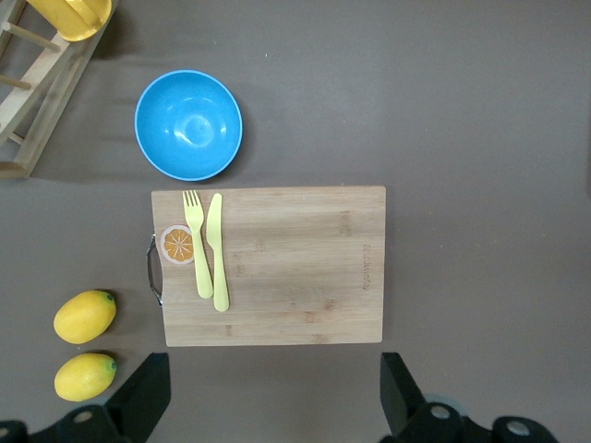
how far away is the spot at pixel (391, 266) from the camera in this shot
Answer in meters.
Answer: 0.54
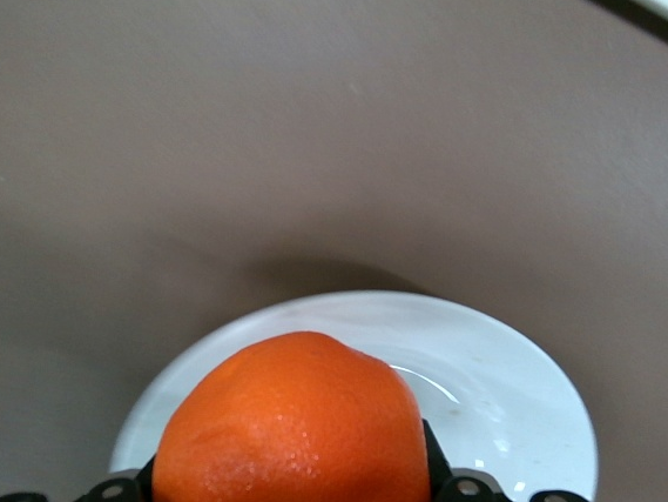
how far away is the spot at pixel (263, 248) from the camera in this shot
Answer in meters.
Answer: 0.20
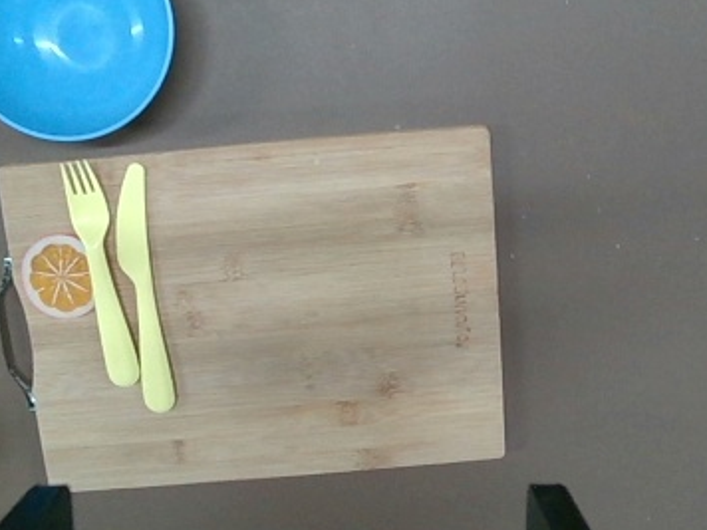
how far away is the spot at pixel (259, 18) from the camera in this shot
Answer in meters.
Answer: 0.50
